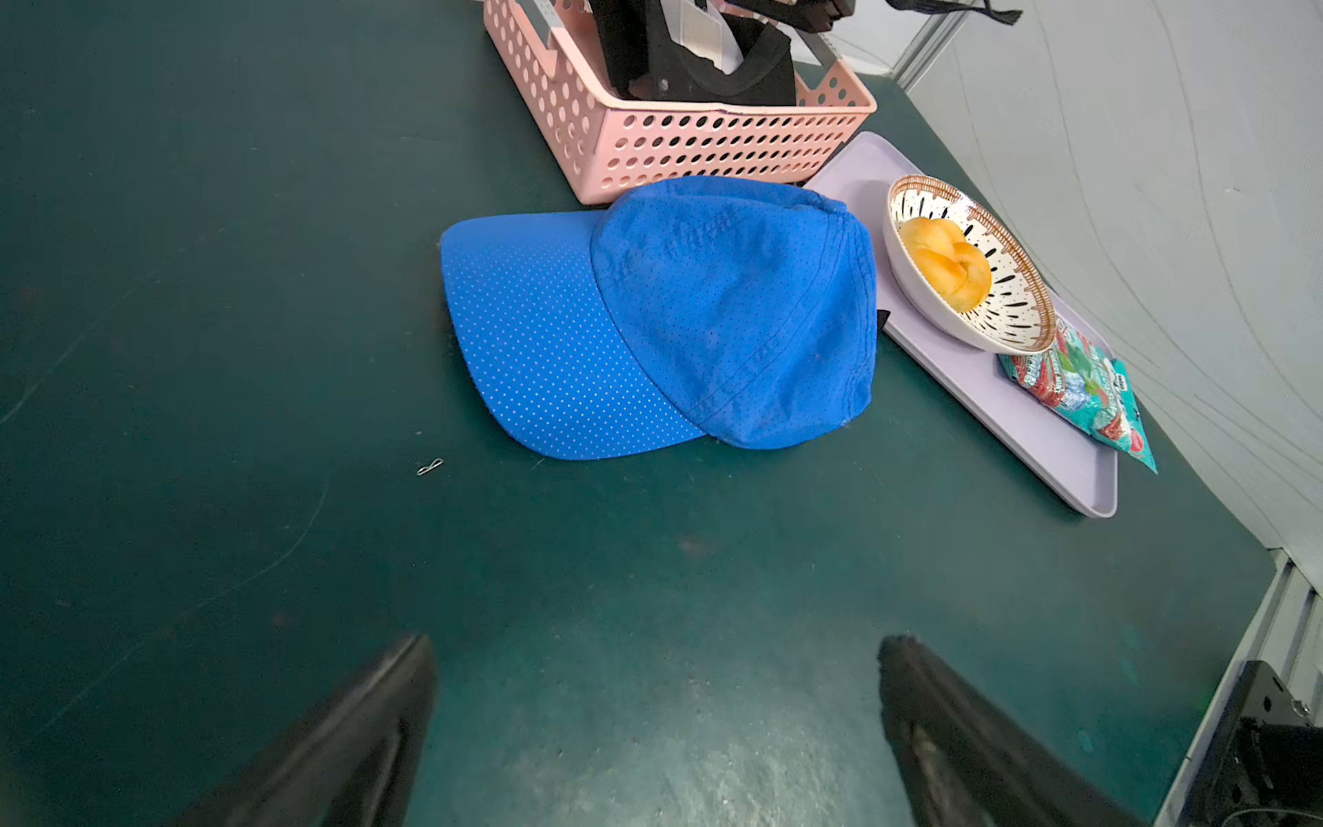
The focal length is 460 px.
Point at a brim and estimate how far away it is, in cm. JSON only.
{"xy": [572, 397], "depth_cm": 24.2}
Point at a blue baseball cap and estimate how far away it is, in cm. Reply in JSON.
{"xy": [654, 322], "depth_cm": 25.3}
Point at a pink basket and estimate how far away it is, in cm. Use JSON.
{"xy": [622, 145], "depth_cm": 30.1}
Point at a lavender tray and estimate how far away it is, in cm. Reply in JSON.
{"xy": [1072, 460], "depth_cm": 42.2}
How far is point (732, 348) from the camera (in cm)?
24.8
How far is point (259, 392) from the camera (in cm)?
21.1
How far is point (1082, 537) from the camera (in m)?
0.387
